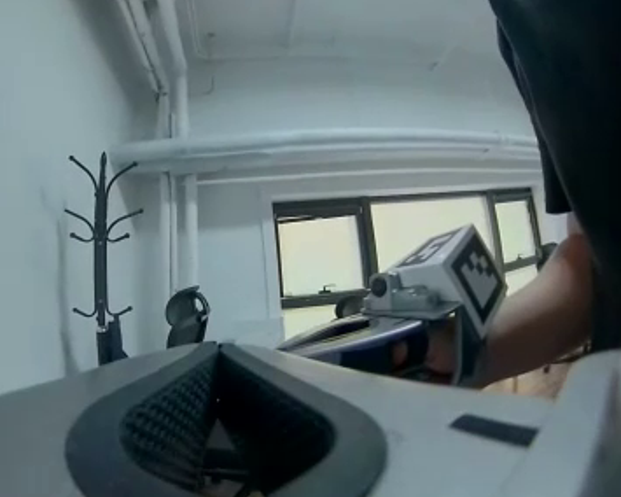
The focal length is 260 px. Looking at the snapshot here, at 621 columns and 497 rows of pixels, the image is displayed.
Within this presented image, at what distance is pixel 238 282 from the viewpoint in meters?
2.041

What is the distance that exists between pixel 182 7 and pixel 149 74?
0.608 meters

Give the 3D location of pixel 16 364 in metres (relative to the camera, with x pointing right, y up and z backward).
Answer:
(-1.000, -0.488, -0.541)

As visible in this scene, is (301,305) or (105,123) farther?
(301,305)

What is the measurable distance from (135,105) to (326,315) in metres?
2.532

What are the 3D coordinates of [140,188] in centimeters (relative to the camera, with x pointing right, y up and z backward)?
(-130.0, 46.5, -172.6)

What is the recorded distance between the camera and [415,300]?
0.221 m

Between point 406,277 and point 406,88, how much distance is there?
2.847 m

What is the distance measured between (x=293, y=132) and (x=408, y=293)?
5.777 feet

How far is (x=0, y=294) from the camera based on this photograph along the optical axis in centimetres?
49.3

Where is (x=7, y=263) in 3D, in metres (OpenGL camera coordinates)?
(-1.023, -0.094, -0.529)

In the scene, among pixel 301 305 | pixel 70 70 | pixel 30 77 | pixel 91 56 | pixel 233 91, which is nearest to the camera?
pixel 30 77

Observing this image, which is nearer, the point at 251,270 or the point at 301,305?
the point at 251,270

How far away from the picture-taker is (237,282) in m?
2.036

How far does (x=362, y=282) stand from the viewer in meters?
2.636

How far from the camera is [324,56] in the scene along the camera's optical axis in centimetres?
224.0

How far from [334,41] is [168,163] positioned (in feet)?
6.569

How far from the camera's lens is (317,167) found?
7.318 ft

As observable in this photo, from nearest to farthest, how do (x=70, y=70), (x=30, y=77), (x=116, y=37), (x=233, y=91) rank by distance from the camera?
1. (x=30, y=77)
2. (x=70, y=70)
3. (x=116, y=37)
4. (x=233, y=91)

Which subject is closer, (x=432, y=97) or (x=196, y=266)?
(x=196, y=266)

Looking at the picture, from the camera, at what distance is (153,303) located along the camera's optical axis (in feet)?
5.587

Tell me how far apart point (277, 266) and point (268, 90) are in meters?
1.514

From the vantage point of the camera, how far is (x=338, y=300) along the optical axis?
254.1 centimetres
